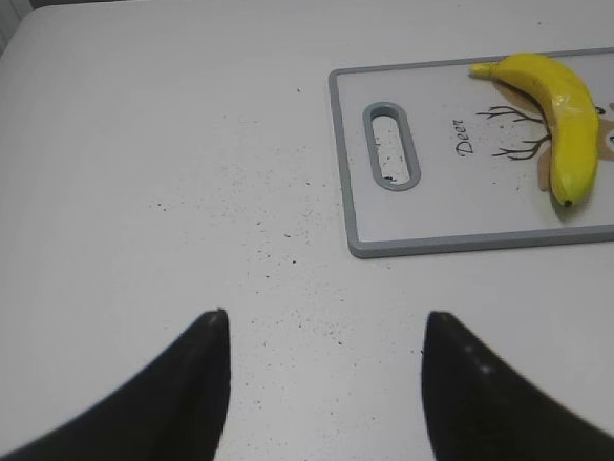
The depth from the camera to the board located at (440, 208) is 40.9 cm.
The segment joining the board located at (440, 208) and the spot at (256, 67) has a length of 26.1 cm.
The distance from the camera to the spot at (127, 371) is 35.2 cm.
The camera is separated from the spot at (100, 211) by 43.7 cm.
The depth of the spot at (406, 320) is 36.1 cm.
